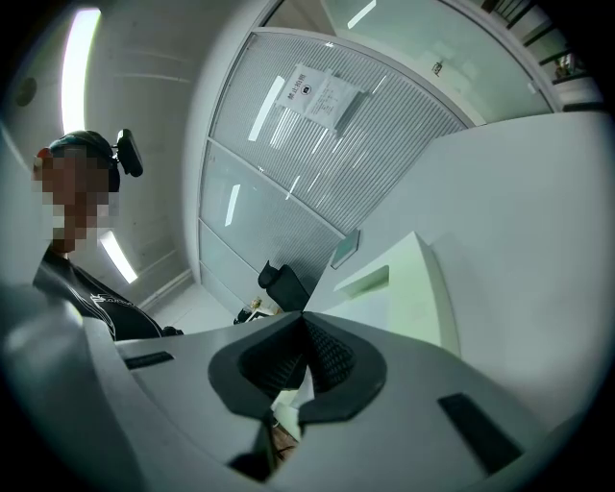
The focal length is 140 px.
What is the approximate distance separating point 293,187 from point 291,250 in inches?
24.19

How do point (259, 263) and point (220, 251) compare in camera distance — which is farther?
point (220, 251)

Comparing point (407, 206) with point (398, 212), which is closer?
point (407, 206)

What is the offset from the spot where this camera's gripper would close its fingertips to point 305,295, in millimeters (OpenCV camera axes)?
(-4, 442, 1217)

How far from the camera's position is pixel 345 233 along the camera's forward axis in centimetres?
112.2

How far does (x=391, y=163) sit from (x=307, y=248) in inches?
37.69

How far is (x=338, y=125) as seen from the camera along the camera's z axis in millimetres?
784

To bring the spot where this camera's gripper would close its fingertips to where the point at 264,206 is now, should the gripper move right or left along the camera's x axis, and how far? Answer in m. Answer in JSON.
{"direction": "left", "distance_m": 0.389}

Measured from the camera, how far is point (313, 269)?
145.3 cm

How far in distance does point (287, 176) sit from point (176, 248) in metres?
3.857

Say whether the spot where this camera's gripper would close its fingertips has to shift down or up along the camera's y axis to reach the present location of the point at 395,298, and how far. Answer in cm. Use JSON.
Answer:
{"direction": "down", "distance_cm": 2.2}

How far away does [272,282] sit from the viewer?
4.861ft

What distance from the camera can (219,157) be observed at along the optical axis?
1275 millimetres

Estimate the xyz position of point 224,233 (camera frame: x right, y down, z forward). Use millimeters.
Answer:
(-1115, -126, 1820)

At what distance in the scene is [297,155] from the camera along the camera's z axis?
984 mm

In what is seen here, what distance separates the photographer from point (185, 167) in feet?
5.109

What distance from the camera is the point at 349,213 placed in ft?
3.405

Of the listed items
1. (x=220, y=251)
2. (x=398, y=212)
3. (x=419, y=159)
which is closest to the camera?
(x=398, y=212)

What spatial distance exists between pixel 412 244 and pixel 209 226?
234.7 cm

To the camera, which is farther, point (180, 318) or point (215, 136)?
point (180, 318)

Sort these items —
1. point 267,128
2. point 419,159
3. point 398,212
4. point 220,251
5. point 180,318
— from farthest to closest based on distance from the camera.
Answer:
1. point 180,318
2. point 220,251
3. point 267,128
4. point 419,159
5. point 398,212

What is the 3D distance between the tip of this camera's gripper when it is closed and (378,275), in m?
0.240

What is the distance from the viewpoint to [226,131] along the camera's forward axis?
1098 mm

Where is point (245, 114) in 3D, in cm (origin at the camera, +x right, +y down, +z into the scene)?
(-52.9, -112.0, 96.1)

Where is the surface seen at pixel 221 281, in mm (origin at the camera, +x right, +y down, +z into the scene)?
(-1680, 751, 2589)

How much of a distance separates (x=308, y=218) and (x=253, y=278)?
133.6 centimetres

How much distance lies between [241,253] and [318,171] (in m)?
1.444
